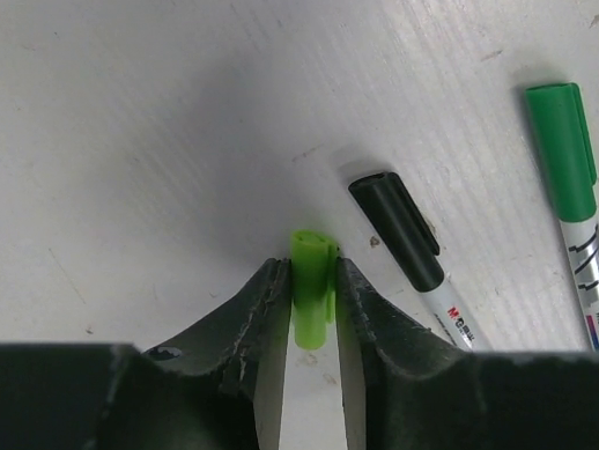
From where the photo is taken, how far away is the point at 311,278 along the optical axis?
143 millimetres

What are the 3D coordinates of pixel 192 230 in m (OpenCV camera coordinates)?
(-0.035, 0.002, 0.149)

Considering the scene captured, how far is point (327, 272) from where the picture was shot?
0.476 ft

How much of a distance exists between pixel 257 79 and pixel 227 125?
0.016 m

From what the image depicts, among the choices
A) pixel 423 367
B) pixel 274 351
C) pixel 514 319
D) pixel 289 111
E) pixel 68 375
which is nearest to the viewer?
pixel 68 375

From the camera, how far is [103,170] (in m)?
0.142

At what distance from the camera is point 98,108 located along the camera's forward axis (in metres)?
0.134

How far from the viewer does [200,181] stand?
5.57 inches

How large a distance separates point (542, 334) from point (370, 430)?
11.8cm

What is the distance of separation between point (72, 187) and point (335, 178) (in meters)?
0.084

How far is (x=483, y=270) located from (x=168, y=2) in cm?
12.4

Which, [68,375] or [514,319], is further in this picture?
[514,319]

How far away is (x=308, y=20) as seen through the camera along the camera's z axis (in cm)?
11.9

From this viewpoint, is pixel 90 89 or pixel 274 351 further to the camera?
pixel 90 89

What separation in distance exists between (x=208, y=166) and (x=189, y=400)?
10.0 centimetres

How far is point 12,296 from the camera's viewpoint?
0.166 metres

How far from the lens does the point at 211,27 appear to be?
12.2cm

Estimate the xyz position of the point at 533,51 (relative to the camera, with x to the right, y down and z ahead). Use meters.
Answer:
(0.063, -0.047, 0.118)

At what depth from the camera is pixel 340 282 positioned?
0.130 metres

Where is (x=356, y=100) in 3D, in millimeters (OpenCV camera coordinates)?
(16, -35, 127)

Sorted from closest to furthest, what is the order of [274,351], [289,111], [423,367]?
[423,367]
[274,351]
[289,111]

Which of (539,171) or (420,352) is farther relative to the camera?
(539,171)

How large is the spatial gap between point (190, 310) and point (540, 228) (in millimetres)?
120
